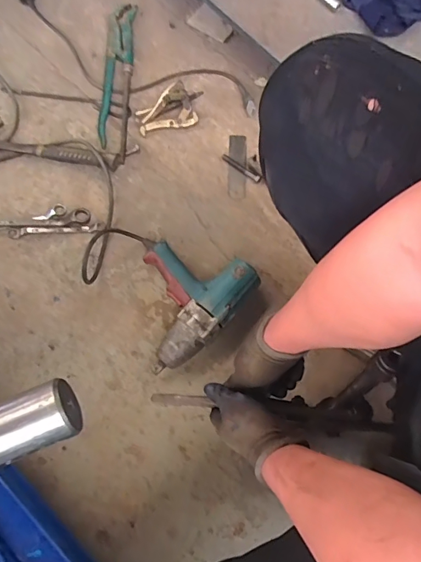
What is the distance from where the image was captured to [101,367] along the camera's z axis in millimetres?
788

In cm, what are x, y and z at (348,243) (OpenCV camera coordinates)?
(11.2, -3.0, 34.7)

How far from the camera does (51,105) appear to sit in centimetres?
97.4

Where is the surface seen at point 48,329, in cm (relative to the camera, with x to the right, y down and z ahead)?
(-30.6, 9.3, 80.8)

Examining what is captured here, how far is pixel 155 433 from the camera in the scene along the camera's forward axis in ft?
2.446

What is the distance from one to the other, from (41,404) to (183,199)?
2.151 ft

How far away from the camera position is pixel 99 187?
3.005 feet

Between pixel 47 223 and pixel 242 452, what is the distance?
607mm

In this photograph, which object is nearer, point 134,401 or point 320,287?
point 320,287

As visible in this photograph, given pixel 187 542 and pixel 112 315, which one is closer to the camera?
pixel 187 542

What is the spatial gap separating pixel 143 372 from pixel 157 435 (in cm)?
11.4

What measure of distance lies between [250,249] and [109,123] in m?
0.416

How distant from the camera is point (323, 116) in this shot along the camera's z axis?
1.238ft

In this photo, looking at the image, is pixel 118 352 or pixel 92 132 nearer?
pixel 118 352

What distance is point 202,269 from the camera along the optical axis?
0.849m

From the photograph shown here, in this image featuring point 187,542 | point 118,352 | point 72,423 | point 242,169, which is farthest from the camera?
point 242,169

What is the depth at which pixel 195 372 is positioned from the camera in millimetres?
776

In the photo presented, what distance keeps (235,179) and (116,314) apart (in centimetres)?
36.8

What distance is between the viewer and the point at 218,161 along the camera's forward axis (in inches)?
36.03

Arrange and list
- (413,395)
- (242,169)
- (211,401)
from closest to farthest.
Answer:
(413,395) → (211,401) → (242,169)

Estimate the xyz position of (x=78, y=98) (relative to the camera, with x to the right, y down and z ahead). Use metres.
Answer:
(-0.288, -0.397, 0.979)

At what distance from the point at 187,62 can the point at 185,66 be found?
0.036ft

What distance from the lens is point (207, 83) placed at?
0.977 m
